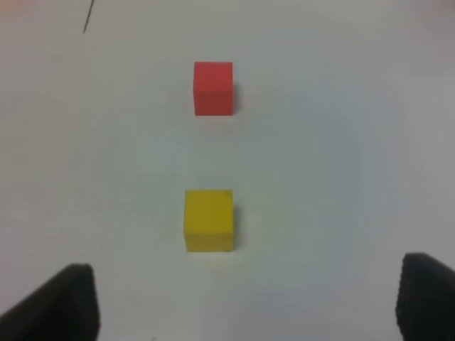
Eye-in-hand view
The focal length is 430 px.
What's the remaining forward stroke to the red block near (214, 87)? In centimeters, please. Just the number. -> 33.1
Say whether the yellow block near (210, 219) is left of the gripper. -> yes
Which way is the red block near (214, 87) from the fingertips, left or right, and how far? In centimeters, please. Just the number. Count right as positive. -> -0.7
